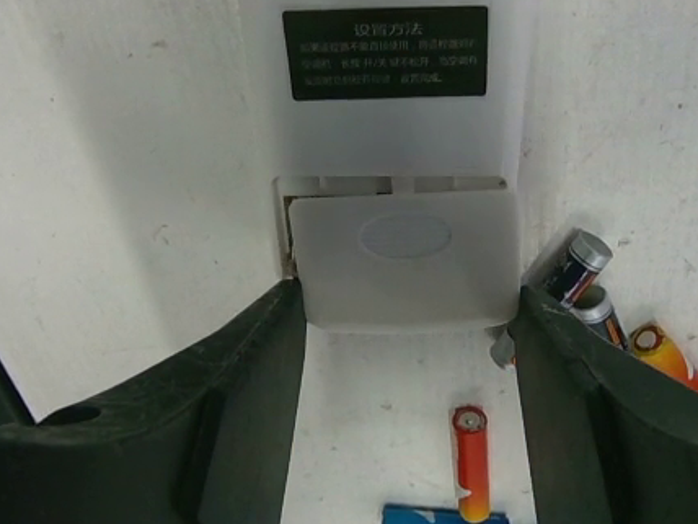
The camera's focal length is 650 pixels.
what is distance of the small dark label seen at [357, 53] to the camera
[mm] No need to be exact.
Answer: 116
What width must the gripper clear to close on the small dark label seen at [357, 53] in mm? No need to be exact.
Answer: 16
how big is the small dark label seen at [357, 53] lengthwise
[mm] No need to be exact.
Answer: 36
